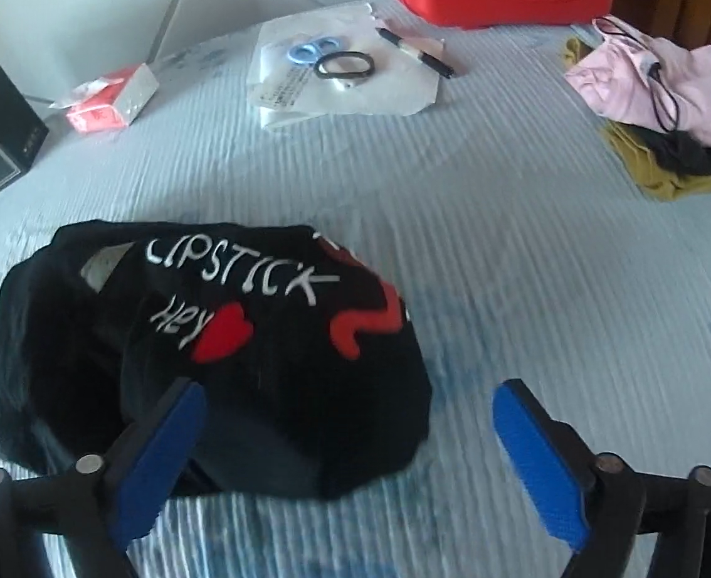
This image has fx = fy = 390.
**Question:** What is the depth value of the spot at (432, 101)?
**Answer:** I'd say 0.326m.

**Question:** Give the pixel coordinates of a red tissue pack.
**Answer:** (106, 101)

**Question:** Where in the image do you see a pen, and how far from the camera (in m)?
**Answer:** (417, 53), 0.358m

